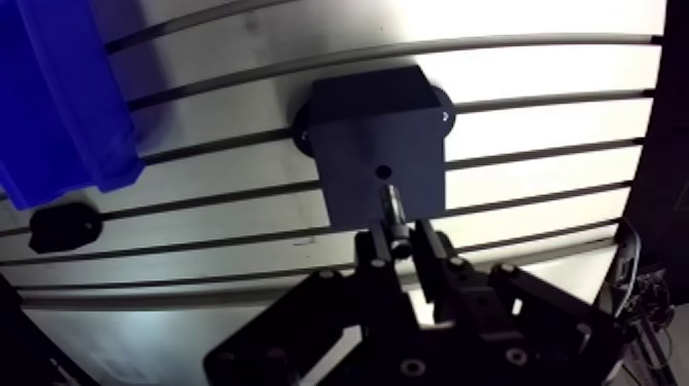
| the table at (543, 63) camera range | 24.9 cm. |
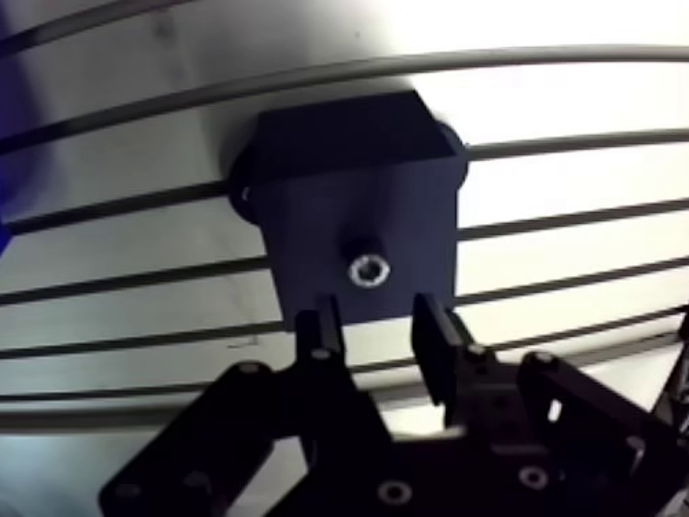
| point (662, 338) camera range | 36.8 cm. |
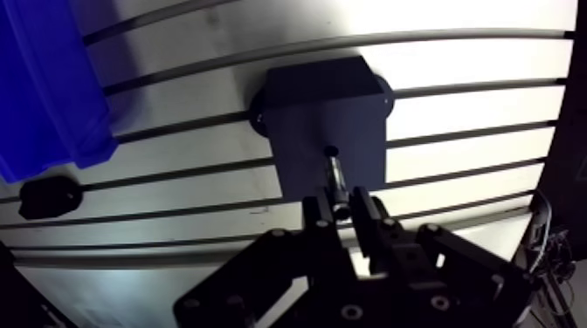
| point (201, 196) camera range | 33.3 cm. |
